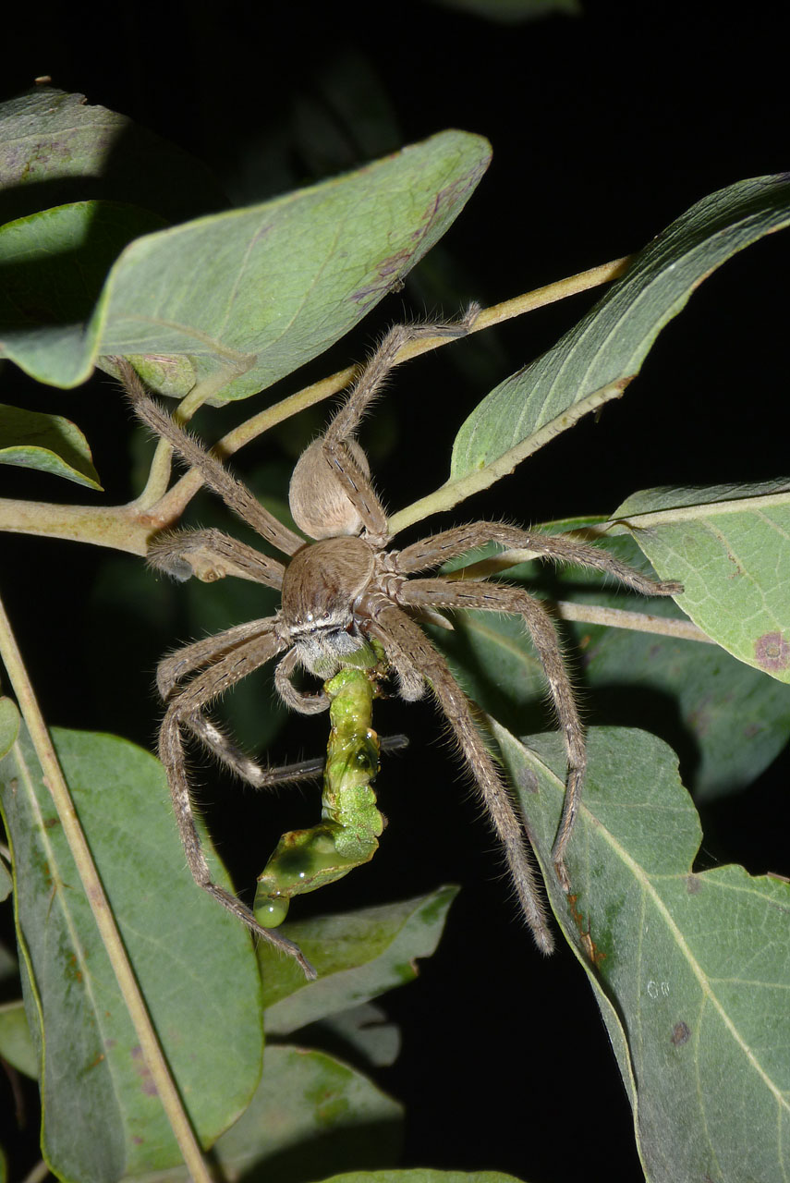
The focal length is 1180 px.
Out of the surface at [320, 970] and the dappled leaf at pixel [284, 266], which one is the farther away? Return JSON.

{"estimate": "surface at [320, 970]"}

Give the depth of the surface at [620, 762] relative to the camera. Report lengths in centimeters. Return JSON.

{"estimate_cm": 17.9}

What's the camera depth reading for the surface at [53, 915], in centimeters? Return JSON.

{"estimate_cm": 18.9}

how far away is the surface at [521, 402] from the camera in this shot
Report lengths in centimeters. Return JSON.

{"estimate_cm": 16.8}

